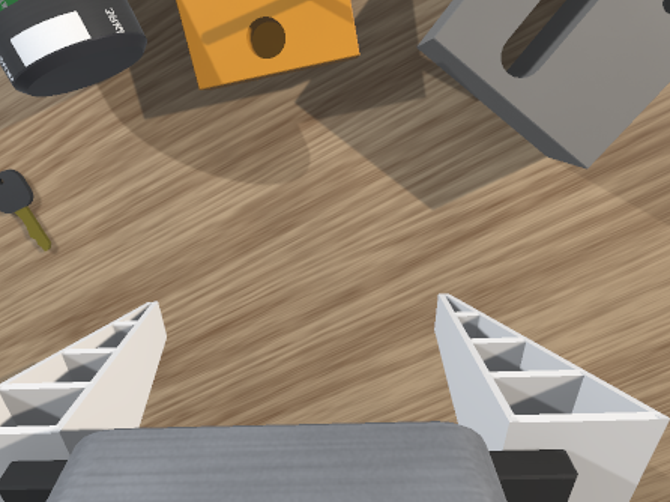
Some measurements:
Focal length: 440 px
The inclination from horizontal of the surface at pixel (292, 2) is 0 degrees.
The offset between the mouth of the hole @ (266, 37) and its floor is 16 mm.
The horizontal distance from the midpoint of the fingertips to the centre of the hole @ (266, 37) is 100 mm.
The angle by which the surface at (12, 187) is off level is 0 degrees.
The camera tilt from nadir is 20 degrees.
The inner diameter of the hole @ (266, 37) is 20 mm.
